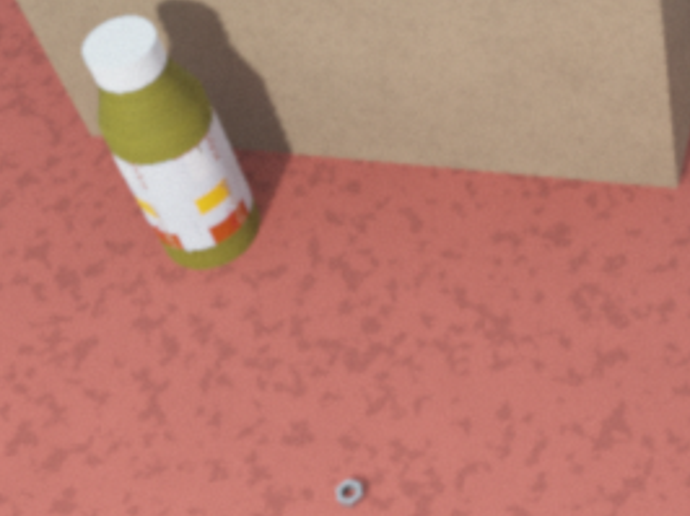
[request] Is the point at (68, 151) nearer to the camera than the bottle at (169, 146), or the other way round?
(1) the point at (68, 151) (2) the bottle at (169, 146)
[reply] 2
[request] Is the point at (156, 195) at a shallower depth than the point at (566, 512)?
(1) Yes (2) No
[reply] 2
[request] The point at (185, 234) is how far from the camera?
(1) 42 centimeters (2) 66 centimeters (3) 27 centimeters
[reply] 2
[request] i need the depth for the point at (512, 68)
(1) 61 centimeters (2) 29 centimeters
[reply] 1
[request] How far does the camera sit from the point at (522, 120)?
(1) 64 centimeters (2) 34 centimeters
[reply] 1
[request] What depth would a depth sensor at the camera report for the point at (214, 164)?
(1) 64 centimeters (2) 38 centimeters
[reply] 1
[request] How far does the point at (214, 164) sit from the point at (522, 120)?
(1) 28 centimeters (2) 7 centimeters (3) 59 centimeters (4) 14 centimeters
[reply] 4
